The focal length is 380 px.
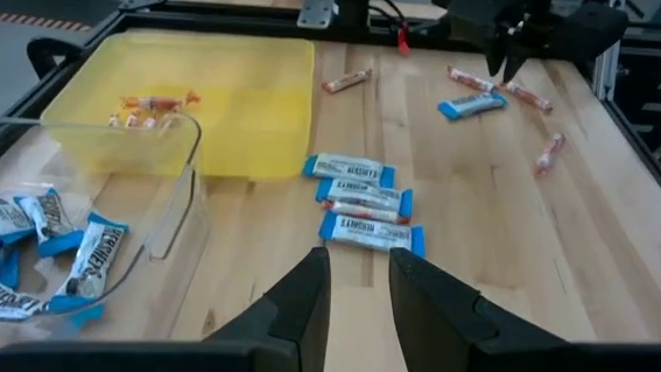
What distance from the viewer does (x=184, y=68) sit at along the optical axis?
19.67 inches

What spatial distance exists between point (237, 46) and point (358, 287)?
0.35m

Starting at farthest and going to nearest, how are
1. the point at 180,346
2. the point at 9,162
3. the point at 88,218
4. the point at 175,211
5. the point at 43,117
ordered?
1. the point at 9,162
2. the point at 43,117
3. the point at 88,218
4. the point at 175,211
5. the point at 180,346

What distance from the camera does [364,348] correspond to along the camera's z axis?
0.28m

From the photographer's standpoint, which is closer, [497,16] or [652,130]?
[497,16]

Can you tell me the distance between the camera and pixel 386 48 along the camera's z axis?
0.60 meters

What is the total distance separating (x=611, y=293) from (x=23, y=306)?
0.47m

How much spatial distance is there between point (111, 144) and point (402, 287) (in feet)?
1.14

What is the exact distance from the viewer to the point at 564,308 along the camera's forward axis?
0.31 meters

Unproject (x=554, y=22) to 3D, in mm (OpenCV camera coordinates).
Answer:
(203, -148, 346)

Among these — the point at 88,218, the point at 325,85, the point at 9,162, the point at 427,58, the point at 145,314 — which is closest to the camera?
the point at 145,314

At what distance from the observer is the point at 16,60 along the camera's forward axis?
2132 millimetres

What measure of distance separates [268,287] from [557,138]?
1.267 feet

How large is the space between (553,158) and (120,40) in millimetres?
542

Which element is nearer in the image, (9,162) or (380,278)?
(380,278)

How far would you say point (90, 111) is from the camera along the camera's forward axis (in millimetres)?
414

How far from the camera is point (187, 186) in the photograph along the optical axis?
0.27m

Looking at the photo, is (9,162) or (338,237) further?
(9,162)

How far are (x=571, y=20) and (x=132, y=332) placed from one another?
445mm

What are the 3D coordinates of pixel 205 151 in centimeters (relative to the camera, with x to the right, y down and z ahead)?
(-12.3, -3.4, 37.1)

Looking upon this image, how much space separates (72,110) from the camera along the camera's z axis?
386mm

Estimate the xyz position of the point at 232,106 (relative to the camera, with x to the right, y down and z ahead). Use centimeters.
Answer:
(-12.5, -10.1, 48.2)

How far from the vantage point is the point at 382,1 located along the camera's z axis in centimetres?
67.3
